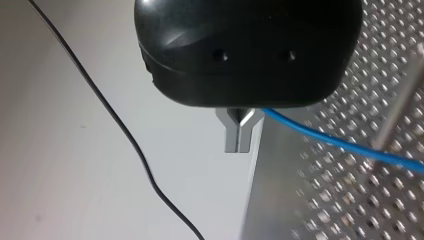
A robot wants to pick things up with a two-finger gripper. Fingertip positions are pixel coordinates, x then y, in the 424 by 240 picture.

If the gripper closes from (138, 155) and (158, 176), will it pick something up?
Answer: No

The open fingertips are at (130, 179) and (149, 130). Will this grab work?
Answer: Yes

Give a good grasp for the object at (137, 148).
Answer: [[132, 159], [151, 146]]

